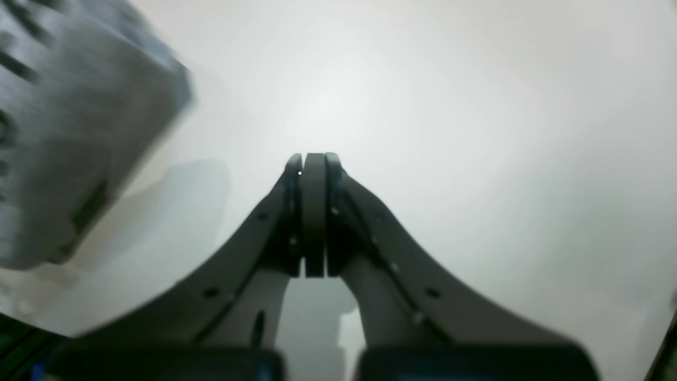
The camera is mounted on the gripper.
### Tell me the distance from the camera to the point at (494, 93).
~21.3 cm

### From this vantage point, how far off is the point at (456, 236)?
~23.4 cm

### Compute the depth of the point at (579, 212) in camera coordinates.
~23.2 cm

